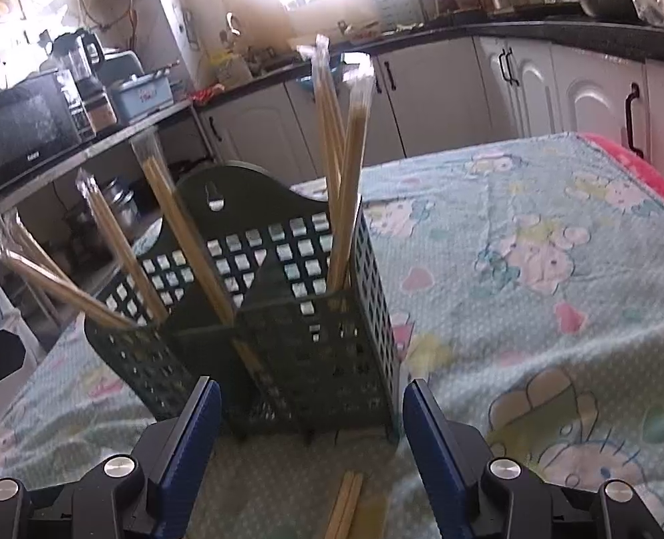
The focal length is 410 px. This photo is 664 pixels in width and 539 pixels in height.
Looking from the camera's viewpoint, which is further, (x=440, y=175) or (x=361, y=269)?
(x=440, y=175)

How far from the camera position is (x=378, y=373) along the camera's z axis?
208mm

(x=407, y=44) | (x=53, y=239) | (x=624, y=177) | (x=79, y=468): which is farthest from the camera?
(x=407, y=44)

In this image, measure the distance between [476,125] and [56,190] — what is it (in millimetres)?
1726

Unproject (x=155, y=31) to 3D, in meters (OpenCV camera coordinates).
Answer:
(-0.892, -1.250, 1.720)

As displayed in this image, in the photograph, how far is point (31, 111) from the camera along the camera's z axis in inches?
33.88

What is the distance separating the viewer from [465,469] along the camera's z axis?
76 millimetres

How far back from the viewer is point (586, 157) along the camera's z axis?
0.464 metres

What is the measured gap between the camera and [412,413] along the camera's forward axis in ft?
0.346

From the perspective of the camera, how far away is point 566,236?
1.098ft

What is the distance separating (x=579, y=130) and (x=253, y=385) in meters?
0.855

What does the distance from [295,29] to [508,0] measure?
46.21 inches

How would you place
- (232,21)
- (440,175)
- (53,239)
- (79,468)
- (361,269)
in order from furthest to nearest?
1. (232,21)
2. (53,239)
3. (440,175)
4. (79,468)
5. (361,269)

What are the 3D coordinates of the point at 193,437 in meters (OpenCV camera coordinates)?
(-0.033, 0.041, 0.089)

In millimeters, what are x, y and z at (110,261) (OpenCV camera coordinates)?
(-690, -31, 1150)

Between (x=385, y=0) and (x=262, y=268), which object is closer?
(x=262, y=268)

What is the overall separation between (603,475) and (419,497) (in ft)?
0.329

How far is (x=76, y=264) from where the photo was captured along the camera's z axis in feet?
3.838

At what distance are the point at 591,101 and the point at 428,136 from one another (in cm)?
108.5

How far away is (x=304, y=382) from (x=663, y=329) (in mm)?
227

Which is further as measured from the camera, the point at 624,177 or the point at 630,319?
the point at 624,177

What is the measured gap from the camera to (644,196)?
34.6cm

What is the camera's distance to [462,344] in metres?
0.270
